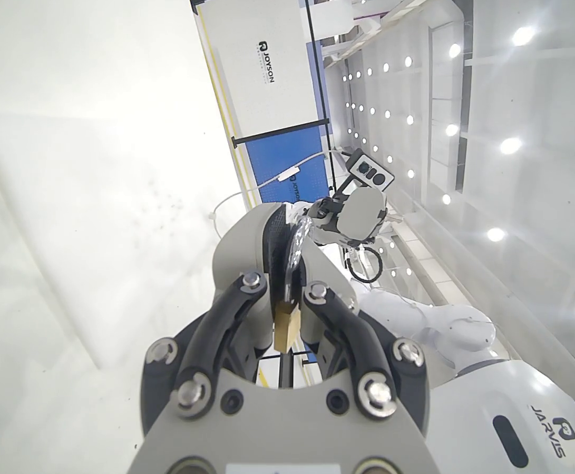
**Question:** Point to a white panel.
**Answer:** 246,29

